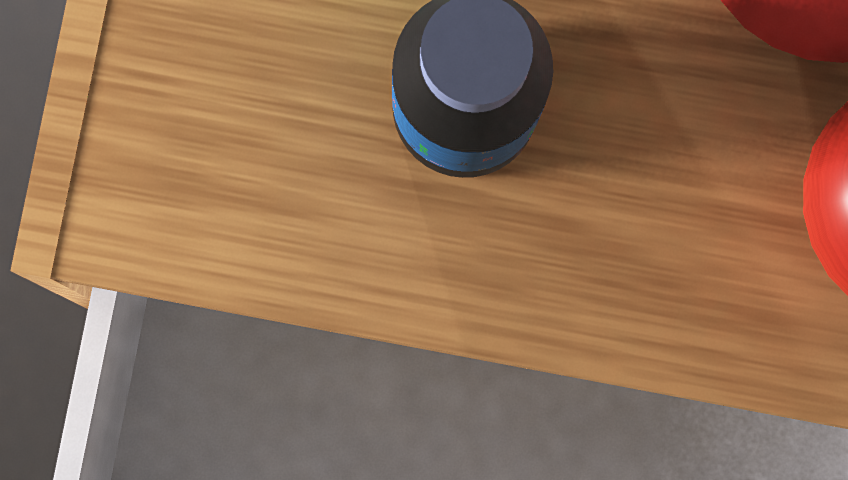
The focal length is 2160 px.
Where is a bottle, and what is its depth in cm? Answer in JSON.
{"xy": [469, 84], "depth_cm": 57.5}
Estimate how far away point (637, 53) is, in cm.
67.0
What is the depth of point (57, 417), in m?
1.25
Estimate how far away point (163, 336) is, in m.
0.77
